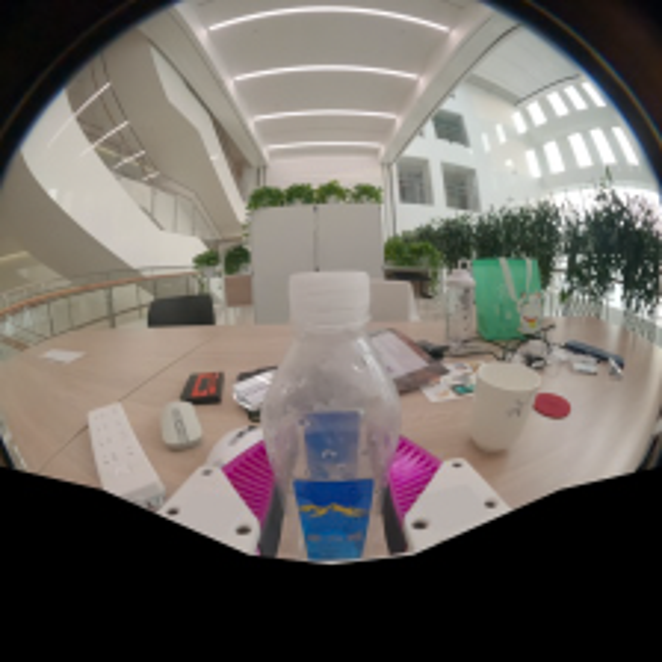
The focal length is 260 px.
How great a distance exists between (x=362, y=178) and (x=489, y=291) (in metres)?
8.05

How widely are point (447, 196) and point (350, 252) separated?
5.05 metres

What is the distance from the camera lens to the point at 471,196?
5.41m

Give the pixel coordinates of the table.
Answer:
(90, 370)

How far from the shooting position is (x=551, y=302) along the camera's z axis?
230.8 centimetres

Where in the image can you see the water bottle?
(332,415)

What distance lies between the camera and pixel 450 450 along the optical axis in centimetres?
26.4

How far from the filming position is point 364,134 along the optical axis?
19.627 ft

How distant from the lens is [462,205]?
5712 millimetres

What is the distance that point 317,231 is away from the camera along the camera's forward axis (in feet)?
9.25

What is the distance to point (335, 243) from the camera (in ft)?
9.39

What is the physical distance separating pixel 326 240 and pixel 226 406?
271.8cm

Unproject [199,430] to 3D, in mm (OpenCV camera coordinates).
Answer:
(-173, 131, 285)

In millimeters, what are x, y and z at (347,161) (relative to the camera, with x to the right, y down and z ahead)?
(471, -5439, 7044)

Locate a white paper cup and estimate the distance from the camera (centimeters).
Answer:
(503, 406), 22.1 centimeters

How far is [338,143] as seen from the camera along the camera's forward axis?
661.1 cm

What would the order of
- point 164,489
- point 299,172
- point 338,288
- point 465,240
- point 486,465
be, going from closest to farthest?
1. point 338,288
2. point 164,489
3. point 486,465
4. point 465,240
5. point 299,172

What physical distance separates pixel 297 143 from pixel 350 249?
6.33m

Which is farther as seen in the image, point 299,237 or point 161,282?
point 161,282

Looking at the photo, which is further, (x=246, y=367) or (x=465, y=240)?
(x=465, y=240)
